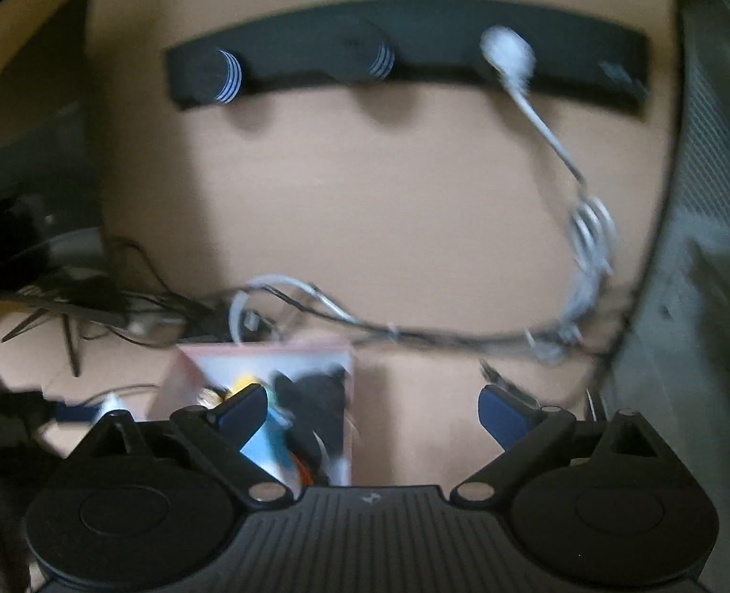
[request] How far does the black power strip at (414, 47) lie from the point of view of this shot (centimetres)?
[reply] 23.8
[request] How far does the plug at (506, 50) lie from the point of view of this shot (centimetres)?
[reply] 18.9
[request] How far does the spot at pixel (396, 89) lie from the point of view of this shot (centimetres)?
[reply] 27.9
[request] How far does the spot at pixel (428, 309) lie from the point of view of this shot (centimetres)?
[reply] 39.5
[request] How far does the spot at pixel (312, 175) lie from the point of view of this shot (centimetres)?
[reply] 34.7
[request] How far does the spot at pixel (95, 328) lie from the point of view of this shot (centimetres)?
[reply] 48.0
